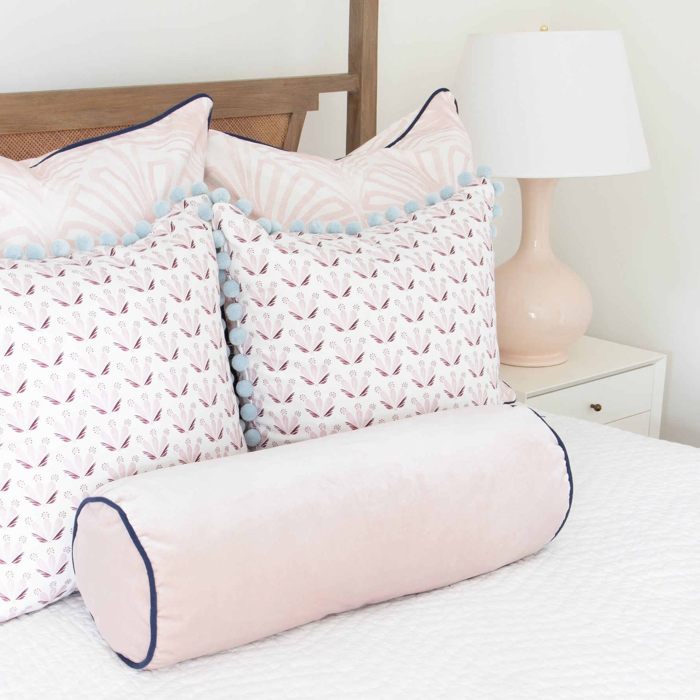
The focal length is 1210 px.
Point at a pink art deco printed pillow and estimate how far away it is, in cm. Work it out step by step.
Location: (362, 318)
Opposite edges: (236, 352), (493, 285)
Size in the image = sqrt((493 - 236)**2 + (352 - 285)**2) = 266 px
True size ~ 41.9 cm
Depth = focal length * true size / size in the image = 1210 * 41.9 / 266 = 190.6 cm
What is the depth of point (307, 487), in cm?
166.9
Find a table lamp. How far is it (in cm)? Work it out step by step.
Location: (540, 146)
Opposite edges: (540, 365), (551, 31)
Size in the image = sqrt((551 - 540)**2 + (365 - 31)**2) = 334 px
True size ~ 72.3 cm
Depth = focal length * true size / size in the image = 1210 * 72.3 / 334 = 261.9 cm
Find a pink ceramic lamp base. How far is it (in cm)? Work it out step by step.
Location: (539, 290)
Opposite edges: (536, 179), (540, 365)
Size in the image = sqrt((540 - 536)**2 + (365 - 179)**2) = 186 px
True size ~ 43.4 cm
Depth = focal length * true size / size in the image = 1210 * 43.4 / 186 = 282.3 cm
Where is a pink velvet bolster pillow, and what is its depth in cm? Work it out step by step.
Location: (314, 528)
Opposite edges: (80, 588), (566, 465)
Size in the image = sqrt((566 - 80)**2 + (588 - 465)**2) = 501 px
True size ~ 68.7 cm
Depth = focal length * true size / size in the image = 1210 * 68.7 / 501 = 165.9 cm
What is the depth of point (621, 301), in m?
3.25
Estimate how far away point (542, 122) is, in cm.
259.0
